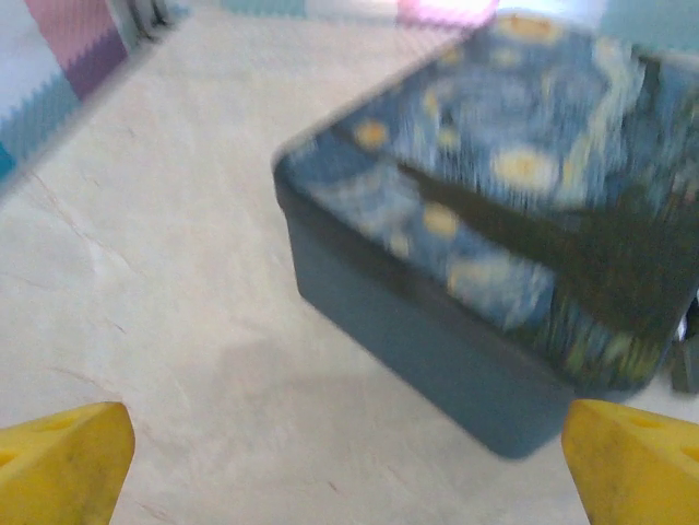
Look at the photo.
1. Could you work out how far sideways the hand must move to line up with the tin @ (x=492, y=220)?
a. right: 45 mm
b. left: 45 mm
a
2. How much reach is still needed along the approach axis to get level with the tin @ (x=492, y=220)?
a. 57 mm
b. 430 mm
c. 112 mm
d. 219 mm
a
